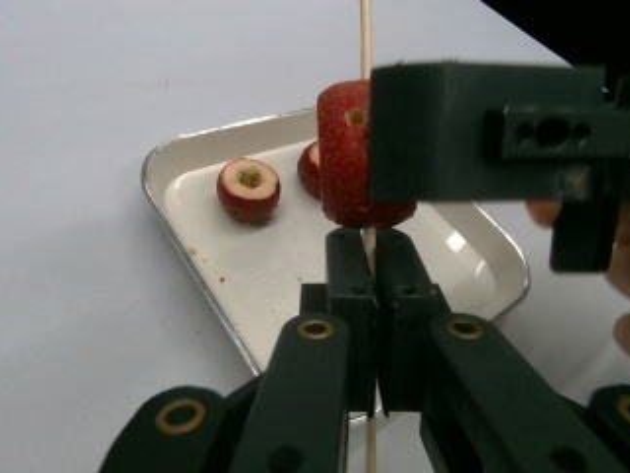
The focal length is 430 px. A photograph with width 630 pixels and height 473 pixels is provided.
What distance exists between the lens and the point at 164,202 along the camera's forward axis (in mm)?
198

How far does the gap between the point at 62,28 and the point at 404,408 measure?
0.303 meters

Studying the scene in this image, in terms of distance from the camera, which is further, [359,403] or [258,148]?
[258,148]

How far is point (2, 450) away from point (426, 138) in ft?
0.492

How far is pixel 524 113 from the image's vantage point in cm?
6.8

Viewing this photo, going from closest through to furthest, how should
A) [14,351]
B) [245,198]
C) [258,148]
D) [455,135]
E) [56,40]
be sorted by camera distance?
[455,135]
[14,351]
[245,198]
[258,148]
[56,40]

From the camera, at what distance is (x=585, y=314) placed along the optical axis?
0.225 metres

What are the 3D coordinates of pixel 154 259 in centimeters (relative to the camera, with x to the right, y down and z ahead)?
(-6.8, 1.0, 18.2)

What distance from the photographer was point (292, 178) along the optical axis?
0.229 m

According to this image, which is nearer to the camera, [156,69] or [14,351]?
[14,351]

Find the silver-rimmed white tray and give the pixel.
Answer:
(201, 259)

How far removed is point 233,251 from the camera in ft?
0.627

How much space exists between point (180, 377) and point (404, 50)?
32.9cm

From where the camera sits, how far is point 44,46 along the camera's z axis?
251mm

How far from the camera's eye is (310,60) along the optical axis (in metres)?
0.319

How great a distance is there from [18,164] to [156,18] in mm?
162

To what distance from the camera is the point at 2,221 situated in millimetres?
175

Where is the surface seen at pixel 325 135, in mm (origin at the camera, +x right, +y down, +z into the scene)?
(2, -20, 83)
